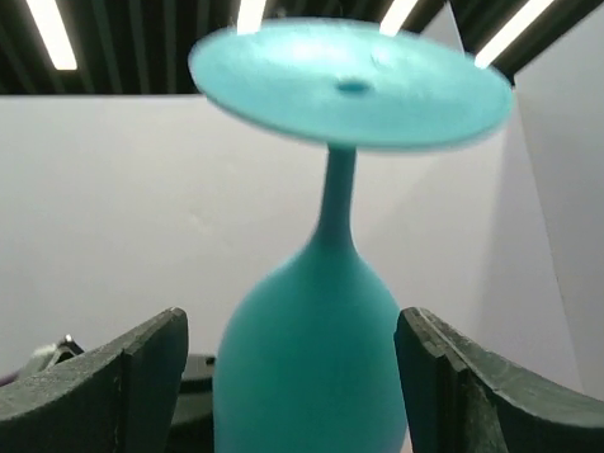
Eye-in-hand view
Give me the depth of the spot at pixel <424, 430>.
11 centimetres
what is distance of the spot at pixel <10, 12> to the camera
236 centimetres
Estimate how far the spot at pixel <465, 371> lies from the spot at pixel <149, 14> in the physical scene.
270 centimetres
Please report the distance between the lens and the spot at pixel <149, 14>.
247 centimetres
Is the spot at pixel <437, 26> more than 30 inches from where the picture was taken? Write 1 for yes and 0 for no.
1
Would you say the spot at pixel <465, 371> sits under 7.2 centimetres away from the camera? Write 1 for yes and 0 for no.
0
